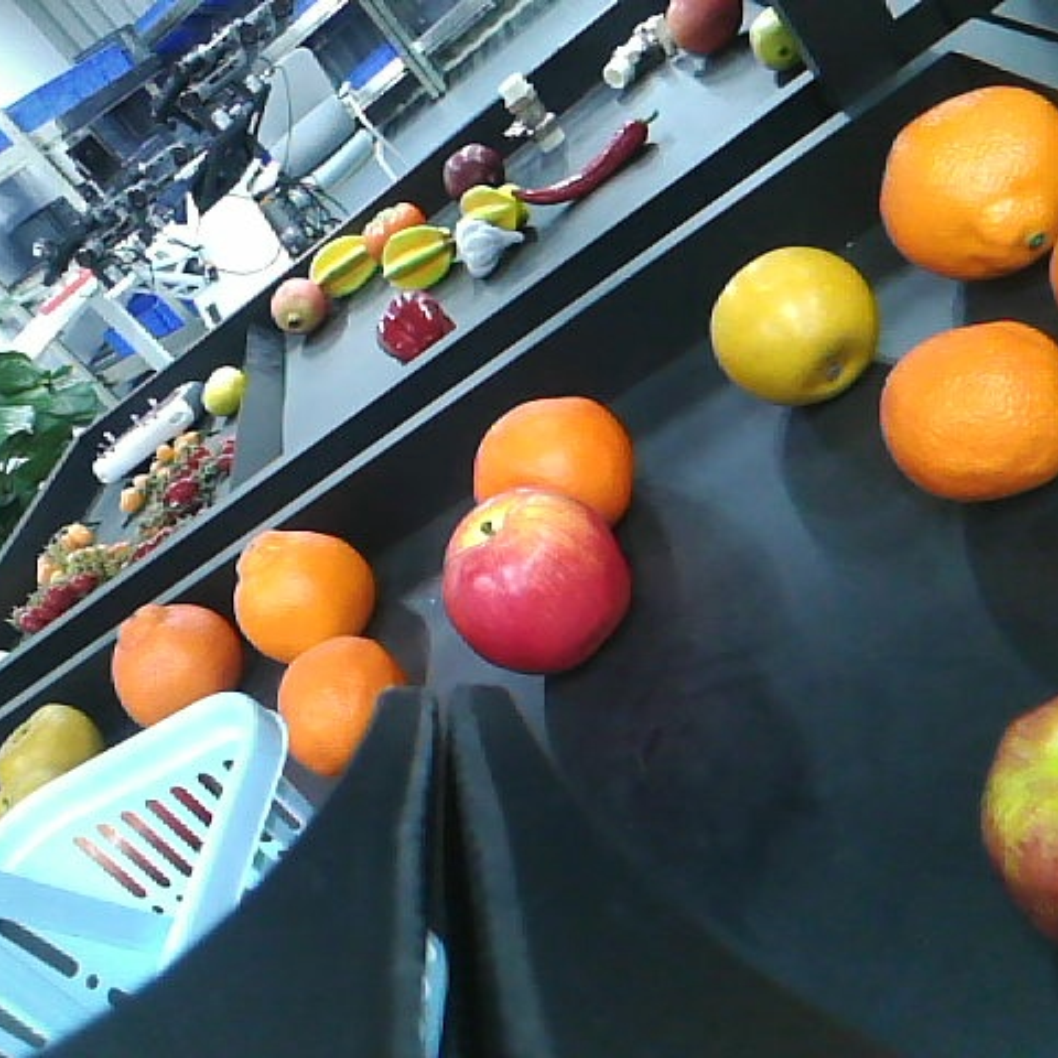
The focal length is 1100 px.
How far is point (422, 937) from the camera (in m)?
0.075
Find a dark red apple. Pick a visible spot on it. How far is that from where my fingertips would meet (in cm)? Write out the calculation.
Where the fingertips would meet: pixel (441, 776), depth ≈ 12.0 cm
Dark red apple: pixel (534, 563), depth ≈ 52.8 cm
Ahead = object depth - fingertip depth = 52.8 - 12.0 = 40.8 cm
Right of the fingertips ≈ 4.5 cm
Down from the fingertips ≈ 0.0 cm
Straight-line distance = sqrt(ahead^2 + right^2 + down^2) = sqrt(40.8^2 + 4.5^2 + 0.0^2) = 41.0 cm
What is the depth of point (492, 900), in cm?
7.9
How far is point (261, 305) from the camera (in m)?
1.574
